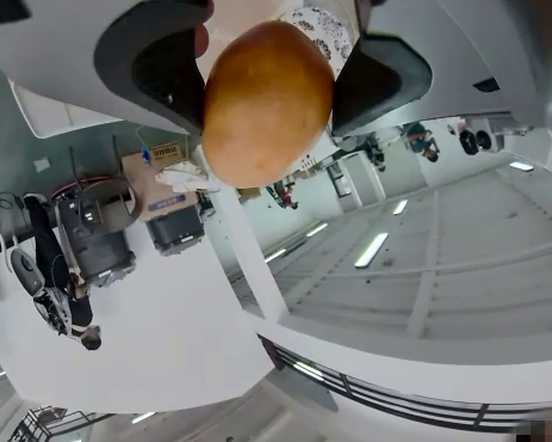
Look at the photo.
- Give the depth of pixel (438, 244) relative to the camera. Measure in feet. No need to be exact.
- 7 feet
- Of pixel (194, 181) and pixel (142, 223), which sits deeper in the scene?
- pixel (142, 223)
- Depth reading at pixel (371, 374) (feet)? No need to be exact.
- 3 feet
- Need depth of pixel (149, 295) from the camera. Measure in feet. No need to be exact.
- 6 feet
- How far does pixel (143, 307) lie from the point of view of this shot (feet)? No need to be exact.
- 6 feet
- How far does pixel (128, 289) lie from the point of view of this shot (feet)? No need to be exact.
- 6 feet
